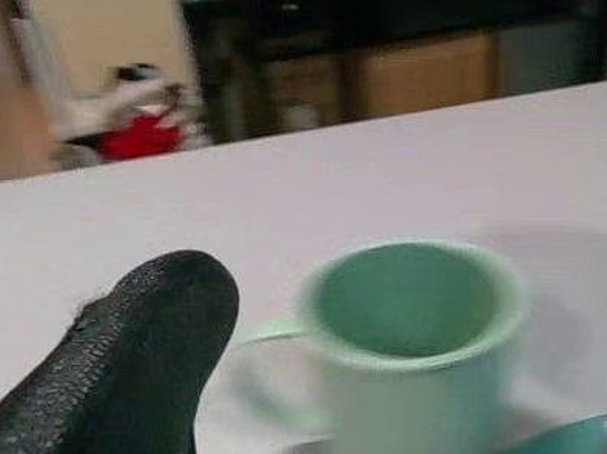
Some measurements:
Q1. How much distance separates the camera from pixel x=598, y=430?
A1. Roughly 0.223 m from the viewpoint.

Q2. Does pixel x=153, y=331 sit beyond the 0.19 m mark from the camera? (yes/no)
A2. no

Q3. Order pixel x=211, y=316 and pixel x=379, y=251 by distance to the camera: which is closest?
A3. Pixel x=211, y=316, by the look of it.

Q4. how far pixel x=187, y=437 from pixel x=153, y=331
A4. 0.017 m or so.

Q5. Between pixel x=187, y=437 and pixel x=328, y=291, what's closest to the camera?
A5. It looks like pixel x=187, y=437 is nearer.

